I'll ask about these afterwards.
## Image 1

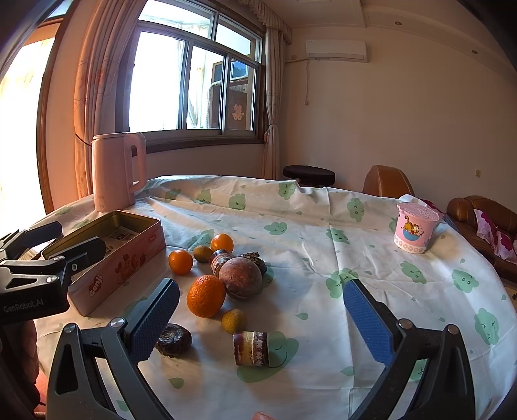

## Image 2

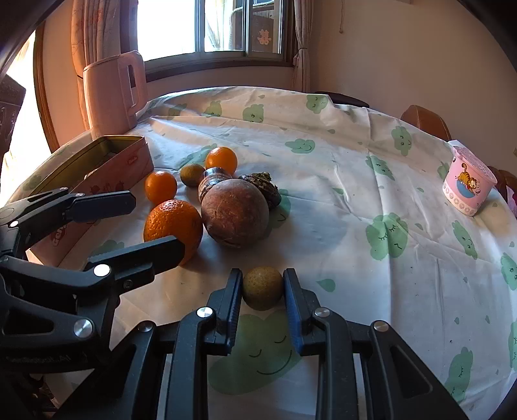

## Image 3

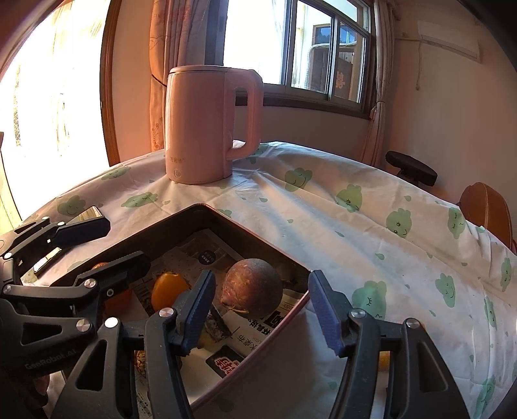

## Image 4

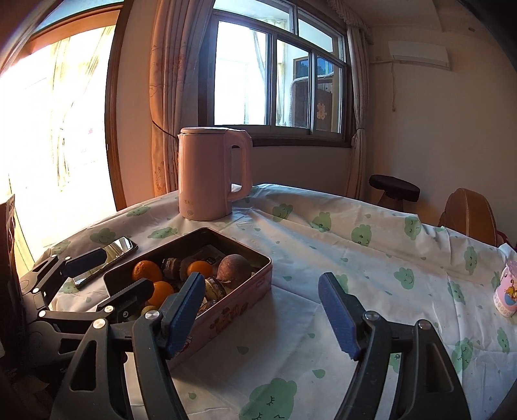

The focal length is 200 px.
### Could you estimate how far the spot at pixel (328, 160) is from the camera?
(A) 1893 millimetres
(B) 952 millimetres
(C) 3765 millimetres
A

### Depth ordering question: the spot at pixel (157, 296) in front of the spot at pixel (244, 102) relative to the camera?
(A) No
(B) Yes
B

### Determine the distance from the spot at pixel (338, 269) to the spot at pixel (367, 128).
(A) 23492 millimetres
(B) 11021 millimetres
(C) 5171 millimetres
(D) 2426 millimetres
D

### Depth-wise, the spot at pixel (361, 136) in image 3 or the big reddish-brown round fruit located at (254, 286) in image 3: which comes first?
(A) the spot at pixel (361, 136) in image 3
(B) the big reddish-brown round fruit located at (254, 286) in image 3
B

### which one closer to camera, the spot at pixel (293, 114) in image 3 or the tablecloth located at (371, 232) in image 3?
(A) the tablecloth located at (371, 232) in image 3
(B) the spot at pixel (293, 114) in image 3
A

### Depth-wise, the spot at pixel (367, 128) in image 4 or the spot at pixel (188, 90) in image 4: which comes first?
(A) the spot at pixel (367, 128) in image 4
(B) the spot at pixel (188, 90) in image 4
B

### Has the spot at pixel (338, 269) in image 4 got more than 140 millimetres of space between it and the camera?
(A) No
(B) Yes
B

